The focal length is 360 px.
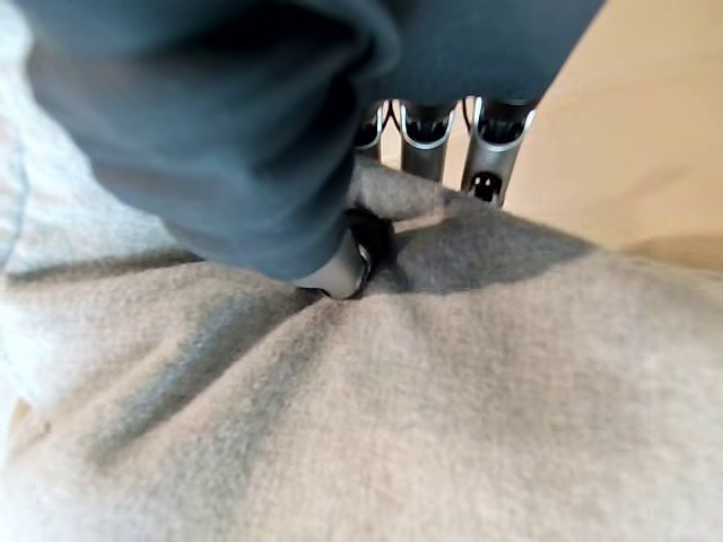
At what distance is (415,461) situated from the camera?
0.267 ft

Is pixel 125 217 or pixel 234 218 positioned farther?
pixel 125 217

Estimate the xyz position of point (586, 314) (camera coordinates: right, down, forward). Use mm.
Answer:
(60, 6, 89)

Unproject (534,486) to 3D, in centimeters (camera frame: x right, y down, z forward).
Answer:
(3.9, 4.1, 7.4)

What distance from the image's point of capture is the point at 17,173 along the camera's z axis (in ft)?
0.32

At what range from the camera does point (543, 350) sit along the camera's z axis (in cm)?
8.9

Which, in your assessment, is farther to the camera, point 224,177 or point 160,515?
point 160,515

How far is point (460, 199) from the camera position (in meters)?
0.10

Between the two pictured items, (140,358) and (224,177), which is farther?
(140,358)

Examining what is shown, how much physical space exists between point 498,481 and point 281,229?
6.8 cm

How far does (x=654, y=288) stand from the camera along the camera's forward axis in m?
0.09

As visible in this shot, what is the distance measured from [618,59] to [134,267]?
42.2 centimetres

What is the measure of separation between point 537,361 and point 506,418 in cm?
1.6

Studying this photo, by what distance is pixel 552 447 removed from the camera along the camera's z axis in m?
0.08

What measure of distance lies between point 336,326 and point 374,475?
3.6cm

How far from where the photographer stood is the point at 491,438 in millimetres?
81

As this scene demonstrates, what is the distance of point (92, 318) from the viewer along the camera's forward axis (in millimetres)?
90

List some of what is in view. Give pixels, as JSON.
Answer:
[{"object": "grey cloth", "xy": [394, 429]}]
